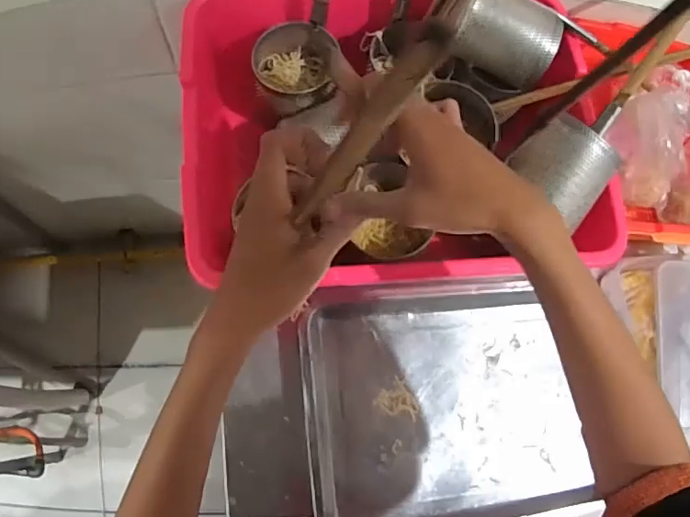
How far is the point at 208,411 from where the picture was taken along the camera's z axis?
35.5cm

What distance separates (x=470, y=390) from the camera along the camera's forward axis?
2.150 ft

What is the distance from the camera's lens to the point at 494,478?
2.059ft

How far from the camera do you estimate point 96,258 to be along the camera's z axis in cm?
149.5

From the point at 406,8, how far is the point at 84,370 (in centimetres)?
132.0

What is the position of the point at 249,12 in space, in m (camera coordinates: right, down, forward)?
(-0.109, -0.289, 0.610)

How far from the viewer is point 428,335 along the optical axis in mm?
659

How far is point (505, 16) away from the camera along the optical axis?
53.5cm

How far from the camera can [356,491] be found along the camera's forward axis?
1.984 ft

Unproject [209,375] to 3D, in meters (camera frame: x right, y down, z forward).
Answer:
(-0.088, 0.075, 0.353)

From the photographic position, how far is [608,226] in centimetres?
57.8

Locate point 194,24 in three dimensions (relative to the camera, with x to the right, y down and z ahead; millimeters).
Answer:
(-163, -260, 569)

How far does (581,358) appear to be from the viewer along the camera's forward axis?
14.38 inches

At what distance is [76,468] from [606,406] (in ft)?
4.884

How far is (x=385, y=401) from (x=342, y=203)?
0.328m
